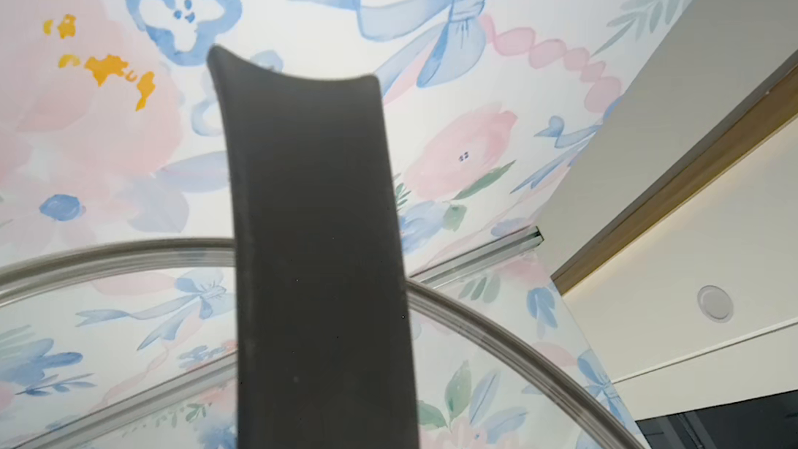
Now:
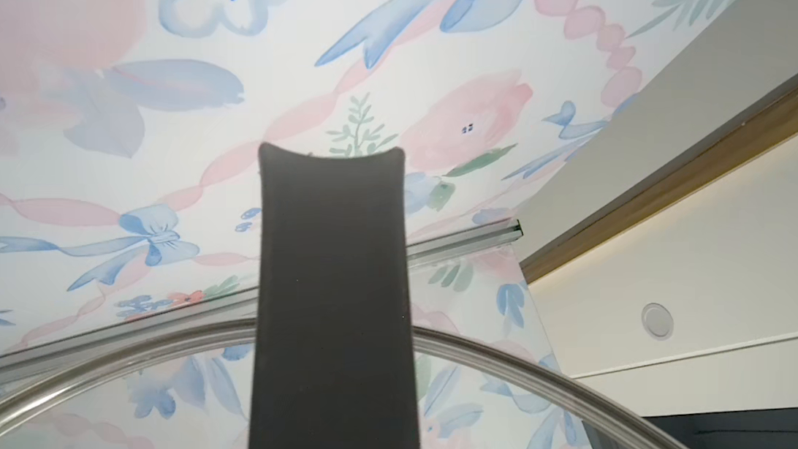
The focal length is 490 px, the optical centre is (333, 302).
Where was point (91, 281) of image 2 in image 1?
[156, 339]
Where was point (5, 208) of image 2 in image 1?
[87, 287]
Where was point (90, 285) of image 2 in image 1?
[155, 343]
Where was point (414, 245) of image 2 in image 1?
[438, 266]
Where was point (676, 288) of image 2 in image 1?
[728, 266]
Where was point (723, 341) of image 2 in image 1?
[789, 314]
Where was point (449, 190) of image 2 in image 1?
[461, 211]
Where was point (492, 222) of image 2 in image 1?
[511, 232]
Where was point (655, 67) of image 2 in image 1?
[631, 72]
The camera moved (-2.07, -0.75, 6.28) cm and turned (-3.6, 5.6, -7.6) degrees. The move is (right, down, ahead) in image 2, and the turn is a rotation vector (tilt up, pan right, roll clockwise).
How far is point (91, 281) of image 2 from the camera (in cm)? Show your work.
In image 1: (156, 339)
Lens distortion: small
Without the rotation = (156, 339) rotated by (3.6, -5.6, 7.6) degrees = (99, 281)
Shift in x = 99 - 91 = 8 px, too small to triangulate
Depth by eye ~ 55.1 cm
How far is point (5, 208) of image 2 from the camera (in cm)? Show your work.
In image 1: (87, 287)
Lens distortion: small
Without the rotation = (87, 287) rotated by (3.6, -5.6, 7.6) degrees = (29, 217)
Shift in x = 29 - 5 = 24 px
Pixels from centre = 29 - 333 = -304 px
Depth = (focal length * move right - pixels from centre * move ahead) / shift = (490 * (-2.07) - (-304) * 6.28) / 24 = (-1014.3 - (-1909.12)) / 24 = 894.82 / 24 = 37.3 cm
